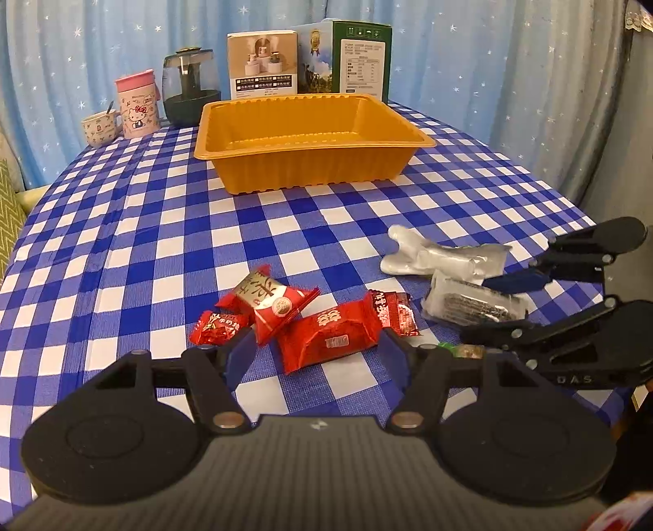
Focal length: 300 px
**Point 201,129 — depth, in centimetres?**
Approx. 32.2 centimetres.

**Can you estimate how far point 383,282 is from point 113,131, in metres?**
Approx. 0.642 metres.

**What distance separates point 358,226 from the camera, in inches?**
Approx. 11.7 inches.

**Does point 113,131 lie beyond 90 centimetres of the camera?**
No.

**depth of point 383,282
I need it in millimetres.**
Approx. 241 millimetres.

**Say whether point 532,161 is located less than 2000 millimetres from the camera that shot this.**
Yes.

